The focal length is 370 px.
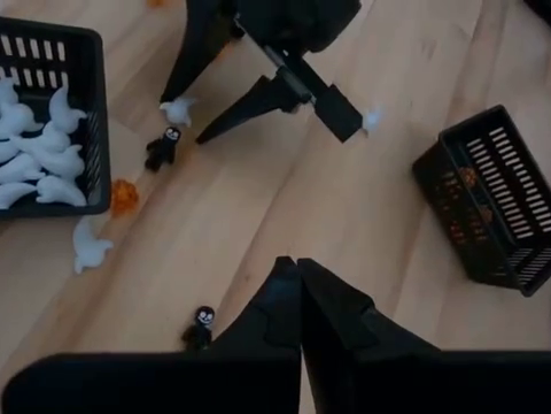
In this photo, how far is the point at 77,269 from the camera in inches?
8.86

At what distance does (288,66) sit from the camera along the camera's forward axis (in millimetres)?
249

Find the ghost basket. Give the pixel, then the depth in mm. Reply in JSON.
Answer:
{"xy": [71, 69], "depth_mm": 232}

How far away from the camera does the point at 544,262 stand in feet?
1.143

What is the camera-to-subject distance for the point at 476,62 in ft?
1.563

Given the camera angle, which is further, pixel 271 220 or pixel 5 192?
pixel 271 220

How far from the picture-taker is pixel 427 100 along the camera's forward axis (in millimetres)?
414

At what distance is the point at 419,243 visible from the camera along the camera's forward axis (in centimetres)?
35.1

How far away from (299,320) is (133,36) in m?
0.289

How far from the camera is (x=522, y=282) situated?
0.326 m

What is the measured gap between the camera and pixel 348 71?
14.72 inches

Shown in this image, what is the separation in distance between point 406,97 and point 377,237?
0.168m

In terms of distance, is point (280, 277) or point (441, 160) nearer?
point (280, 277)

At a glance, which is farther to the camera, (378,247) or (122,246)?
(378,247)

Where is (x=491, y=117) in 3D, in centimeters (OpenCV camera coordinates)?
(21.5, -8.8, 37.2)

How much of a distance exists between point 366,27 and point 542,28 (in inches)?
14.53

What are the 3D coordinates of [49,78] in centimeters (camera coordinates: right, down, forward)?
(-14.6, -8.3, 23.6)

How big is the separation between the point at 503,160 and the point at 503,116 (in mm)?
44
